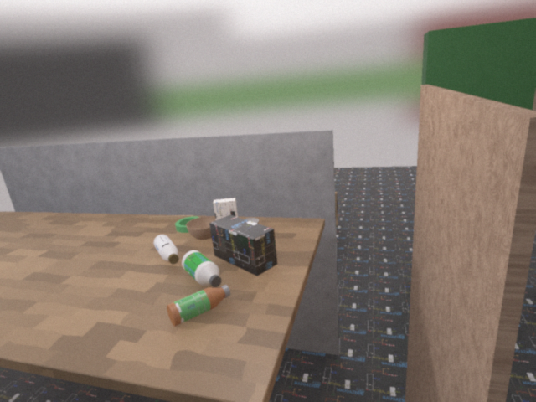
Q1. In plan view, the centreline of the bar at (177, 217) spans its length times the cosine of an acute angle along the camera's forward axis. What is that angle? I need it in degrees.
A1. 79

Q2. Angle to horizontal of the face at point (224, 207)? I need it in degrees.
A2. 90

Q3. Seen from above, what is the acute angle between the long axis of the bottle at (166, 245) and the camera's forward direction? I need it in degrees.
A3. 28

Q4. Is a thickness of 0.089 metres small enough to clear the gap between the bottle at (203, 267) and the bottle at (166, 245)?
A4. no

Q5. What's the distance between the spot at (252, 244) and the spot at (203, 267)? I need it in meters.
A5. 0.144

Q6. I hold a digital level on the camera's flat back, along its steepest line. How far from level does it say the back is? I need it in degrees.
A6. 71

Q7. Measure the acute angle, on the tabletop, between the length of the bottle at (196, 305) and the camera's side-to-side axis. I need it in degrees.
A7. 35

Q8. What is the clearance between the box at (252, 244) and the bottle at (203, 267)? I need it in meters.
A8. 0.060

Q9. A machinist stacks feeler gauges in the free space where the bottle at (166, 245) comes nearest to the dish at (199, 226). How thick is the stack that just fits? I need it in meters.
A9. 0.071

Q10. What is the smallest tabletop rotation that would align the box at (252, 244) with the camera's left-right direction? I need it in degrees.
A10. 46

